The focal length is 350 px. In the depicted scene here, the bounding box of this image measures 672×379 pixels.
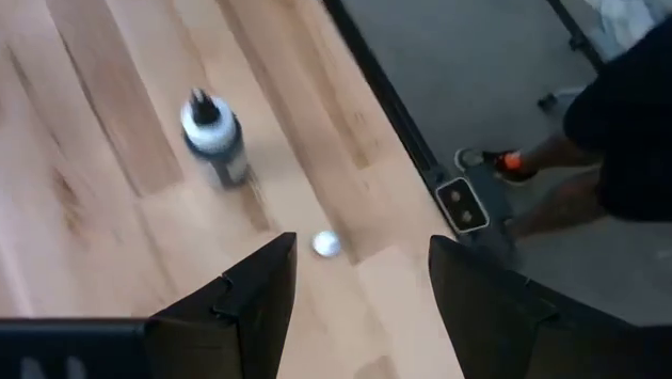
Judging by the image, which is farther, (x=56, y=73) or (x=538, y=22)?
(x=538, y=22)

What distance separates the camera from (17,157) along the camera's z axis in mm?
256

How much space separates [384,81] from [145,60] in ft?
0.693

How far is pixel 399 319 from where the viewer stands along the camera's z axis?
0.889ft

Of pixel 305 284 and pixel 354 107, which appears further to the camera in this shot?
pixel 354 107

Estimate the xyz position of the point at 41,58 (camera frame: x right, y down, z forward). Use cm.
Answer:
(-23.8, -10.6, 27.8)

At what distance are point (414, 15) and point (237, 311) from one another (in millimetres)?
1584

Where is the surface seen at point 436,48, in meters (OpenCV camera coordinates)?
(0.408, -0.571, 1.396)

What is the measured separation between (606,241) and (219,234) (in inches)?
58.98

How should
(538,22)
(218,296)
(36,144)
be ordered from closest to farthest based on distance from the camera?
(218,296), (36,144), (538,22)

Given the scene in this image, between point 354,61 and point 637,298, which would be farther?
point 637,298

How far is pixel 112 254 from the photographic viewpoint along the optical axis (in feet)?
0.818

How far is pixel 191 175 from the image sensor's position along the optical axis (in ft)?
0.901

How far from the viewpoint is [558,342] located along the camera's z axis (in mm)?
55

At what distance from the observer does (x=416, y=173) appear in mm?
308

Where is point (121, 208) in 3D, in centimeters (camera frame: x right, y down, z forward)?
(-16.2, 1.4, 25.9)

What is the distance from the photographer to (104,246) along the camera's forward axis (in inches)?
9.84

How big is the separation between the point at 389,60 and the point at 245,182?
3.952 ft

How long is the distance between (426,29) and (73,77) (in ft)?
4.571

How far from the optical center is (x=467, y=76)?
1.386m

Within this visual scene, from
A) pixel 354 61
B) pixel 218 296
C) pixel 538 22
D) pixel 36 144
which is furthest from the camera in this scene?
pixel 538 22

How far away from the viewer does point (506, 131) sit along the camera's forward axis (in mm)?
1347

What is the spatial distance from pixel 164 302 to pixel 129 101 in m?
0.163
